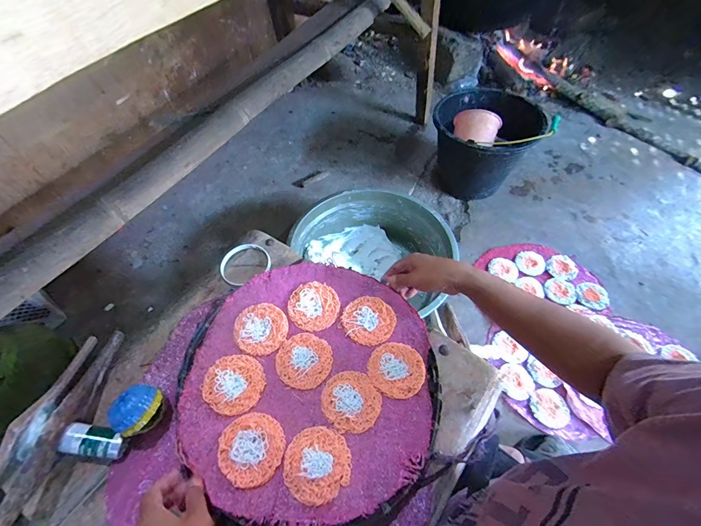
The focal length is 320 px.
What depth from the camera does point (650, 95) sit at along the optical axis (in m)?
1.383

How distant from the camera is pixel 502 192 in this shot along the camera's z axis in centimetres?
112.5

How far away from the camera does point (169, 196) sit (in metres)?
1.195

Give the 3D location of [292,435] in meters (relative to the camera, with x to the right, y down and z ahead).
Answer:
(-0.075, 0.224, 0.421)

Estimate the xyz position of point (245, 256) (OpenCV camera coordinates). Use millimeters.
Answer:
(-201, -13, 620)

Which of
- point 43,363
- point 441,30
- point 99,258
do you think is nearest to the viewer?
point 43,363

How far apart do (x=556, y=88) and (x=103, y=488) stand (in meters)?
1.887

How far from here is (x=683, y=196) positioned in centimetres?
110.6

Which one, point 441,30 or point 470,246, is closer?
point 470,246

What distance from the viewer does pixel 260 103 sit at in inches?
33.87

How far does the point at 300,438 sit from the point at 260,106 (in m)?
0.787

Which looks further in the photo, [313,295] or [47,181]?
[47,181]

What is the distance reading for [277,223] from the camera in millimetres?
1150

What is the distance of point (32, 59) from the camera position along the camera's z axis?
1.046ft

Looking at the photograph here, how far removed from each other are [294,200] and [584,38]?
59.82 inches

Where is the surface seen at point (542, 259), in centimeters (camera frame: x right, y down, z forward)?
(57.3, -1.0, 97.0)

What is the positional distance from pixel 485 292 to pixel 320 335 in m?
0.250

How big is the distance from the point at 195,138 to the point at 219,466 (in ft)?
2.259

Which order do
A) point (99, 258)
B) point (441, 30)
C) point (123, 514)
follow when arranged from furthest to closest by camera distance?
point (441, 30) → point (99, 258) → point (123, 514)

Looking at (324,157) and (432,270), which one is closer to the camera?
(432,270)

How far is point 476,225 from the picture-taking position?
104.7cm

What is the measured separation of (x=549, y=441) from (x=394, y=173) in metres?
0.917

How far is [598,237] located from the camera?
1.008 m
